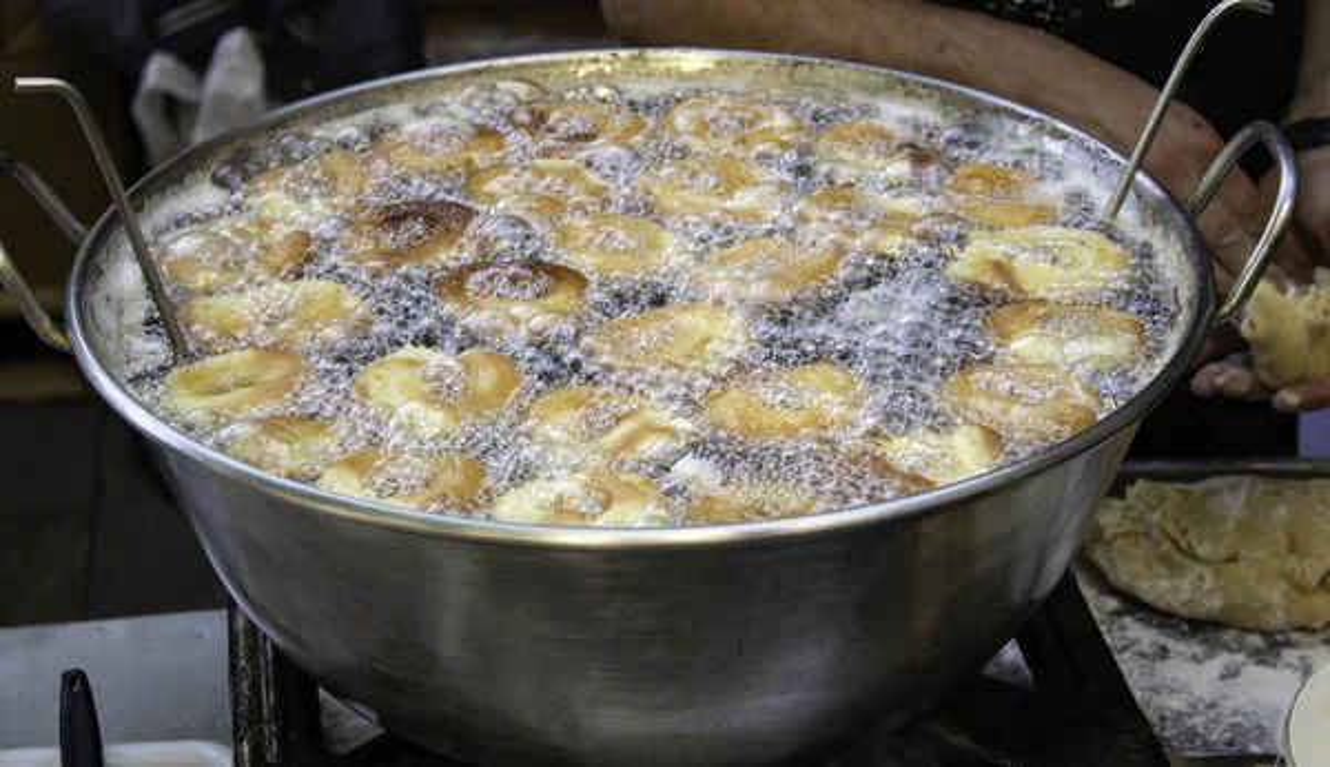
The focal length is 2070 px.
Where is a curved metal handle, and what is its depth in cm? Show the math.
Pixel: (1275, 213)
Opposite edges: (1231, 318), (1260, 123)
Apparent size = sqrt((1260 - 1231)^2 + (318 - 123)^2) = 197 px
Actual size: about 9.3 cm
Distance from the camera = focal length * actual size / apparent size = 2070 * 9.3 / 197 = 97.7 cm
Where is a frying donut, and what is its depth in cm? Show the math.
Pixel: (273, 315)
Opposite edges: (182, 322), (364, 309)
Apparent size = sqrt((364 - 182)^2 + (322 - 309)^2) = 182 px
Actual size: about 9.3 cm
Distance from the camera = focal length * actual size / apparent size = 2070 * 9.3 / 182 = 105.8 cm
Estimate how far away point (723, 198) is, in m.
1.170
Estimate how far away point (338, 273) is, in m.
1.098
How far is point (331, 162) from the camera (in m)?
1.194
